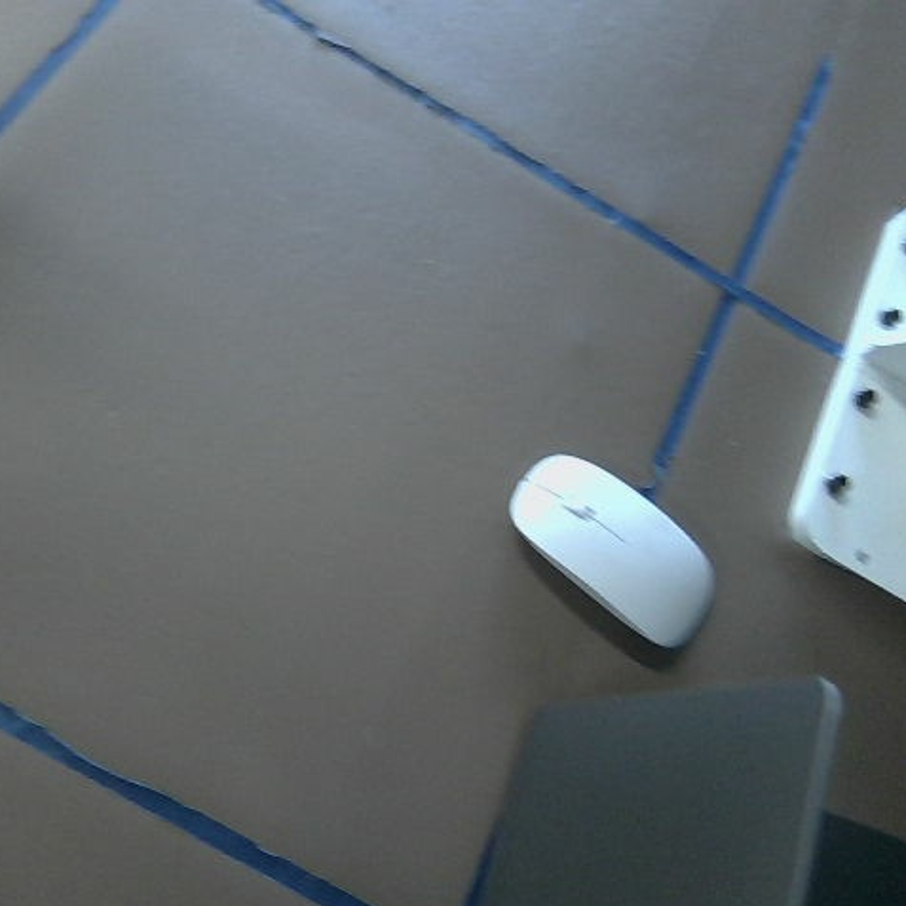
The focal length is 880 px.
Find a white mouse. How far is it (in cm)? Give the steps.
Location: (585, 521)
Edge pixels: (529, 473), (704, 616)
Size in pixels = √((704 - 529)² + (616 - 473)²) = 226 px
True size ≈ 11.2 cm
Distance = focal length × true size / size in pixels = 880 × 11.2 / 226 = 43.6 cm
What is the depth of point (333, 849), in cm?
38.5
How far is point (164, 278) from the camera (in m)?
0.444
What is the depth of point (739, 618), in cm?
45.7
